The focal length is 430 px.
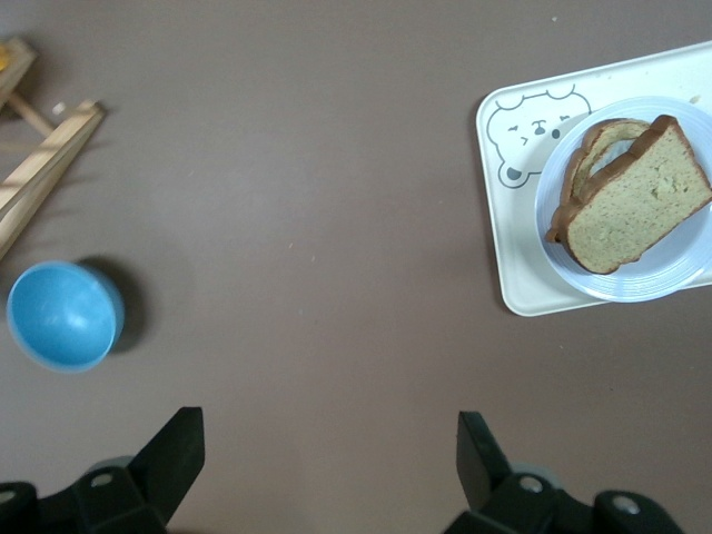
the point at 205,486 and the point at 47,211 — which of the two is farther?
the point at 205,486

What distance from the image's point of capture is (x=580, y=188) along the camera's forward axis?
0.446m

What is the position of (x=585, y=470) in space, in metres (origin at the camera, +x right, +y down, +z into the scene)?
(0.299, 0.262, 0.565)

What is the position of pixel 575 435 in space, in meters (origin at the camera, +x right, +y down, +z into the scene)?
(0.281, 0.213, 0.557)

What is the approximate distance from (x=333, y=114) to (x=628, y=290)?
1.311ft

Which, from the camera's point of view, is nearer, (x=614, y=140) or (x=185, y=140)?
(x=614, y=140)

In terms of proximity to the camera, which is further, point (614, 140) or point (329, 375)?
point (329, 375)

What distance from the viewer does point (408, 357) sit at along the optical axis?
1.810ft

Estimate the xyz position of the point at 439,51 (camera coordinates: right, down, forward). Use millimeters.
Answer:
(90, -246, 479)

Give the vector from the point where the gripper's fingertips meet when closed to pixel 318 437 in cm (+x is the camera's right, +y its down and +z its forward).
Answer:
(-4.5, 16.2, 41.8)

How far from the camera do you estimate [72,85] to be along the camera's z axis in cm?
51.3

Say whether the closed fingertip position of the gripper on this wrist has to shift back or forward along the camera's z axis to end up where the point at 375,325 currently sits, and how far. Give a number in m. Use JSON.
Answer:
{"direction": "forward", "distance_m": 0.382}

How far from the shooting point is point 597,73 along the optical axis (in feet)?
1.542

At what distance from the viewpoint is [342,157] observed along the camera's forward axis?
1.668ft

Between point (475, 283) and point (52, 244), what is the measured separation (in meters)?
0.542

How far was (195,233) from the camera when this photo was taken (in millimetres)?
538

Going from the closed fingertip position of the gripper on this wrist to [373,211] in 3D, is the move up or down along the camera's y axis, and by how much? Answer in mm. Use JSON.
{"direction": "up", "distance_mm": 134}

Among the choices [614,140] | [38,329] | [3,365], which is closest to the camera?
[614,140]

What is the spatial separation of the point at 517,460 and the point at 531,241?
29.1 centimetres

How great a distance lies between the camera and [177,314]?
561 mm

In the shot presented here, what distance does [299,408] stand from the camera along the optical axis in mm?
575

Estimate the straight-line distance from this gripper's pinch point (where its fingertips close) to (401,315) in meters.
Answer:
0.382

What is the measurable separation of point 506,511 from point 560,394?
0.517 m

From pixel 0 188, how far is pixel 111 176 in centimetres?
11.1

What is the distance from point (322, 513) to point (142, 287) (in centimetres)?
39.6

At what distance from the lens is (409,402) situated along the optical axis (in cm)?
56.3

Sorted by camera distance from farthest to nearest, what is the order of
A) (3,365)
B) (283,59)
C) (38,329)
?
(3,365), (38,329), (283,59)
